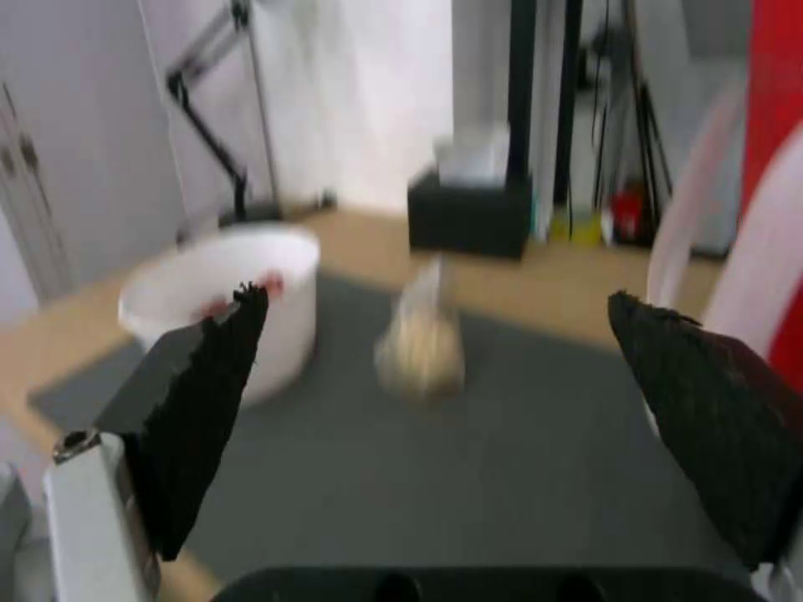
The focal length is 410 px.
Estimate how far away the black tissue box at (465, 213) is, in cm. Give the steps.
Real span ≈ 21.3 cm
Edges: (408, 208), (530, 219)
Span in the image = √((530 - 408)² + (219 - 208)²) = 122 px
Depth = focal length · real span / span in the image = 410 · 21.3 / 122 = 71.6 cm
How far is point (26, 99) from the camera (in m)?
0.90
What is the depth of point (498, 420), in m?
0.41
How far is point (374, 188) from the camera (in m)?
0.93
